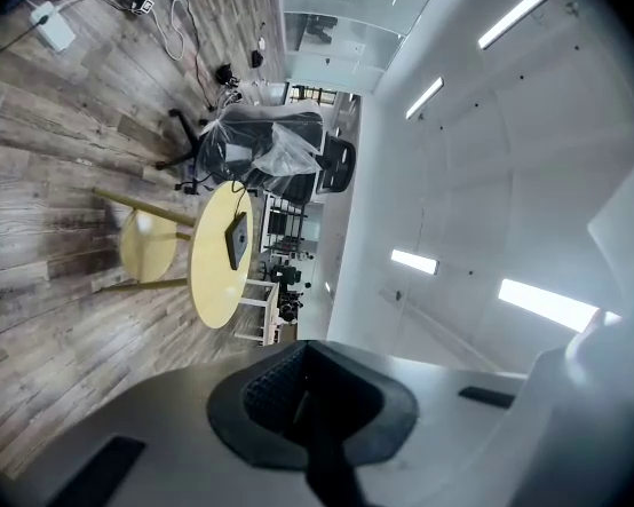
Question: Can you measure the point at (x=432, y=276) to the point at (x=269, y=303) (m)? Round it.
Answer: 3.3 m

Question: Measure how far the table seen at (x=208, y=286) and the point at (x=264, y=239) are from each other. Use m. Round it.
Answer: About 4.1 m.

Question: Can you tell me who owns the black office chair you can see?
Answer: I can't tell who owns the chair just from what my camera shows.

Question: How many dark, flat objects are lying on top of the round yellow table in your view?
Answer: There is one dark, flat object on the yellow table.

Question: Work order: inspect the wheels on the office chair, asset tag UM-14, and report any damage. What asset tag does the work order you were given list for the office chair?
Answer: The work order lists the asset tag as UM-14.

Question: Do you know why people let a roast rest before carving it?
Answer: Resting lets the juices settle back into the meat, so less runs out when it's carved.

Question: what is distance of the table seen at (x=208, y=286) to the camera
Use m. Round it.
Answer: Looks like 0.5 m.

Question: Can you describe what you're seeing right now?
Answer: I see a sideways view of an office-like room with a wood-look floor, yellow furniture, an office chair and a bright white ceiling, with part of my gripper close to the camera.

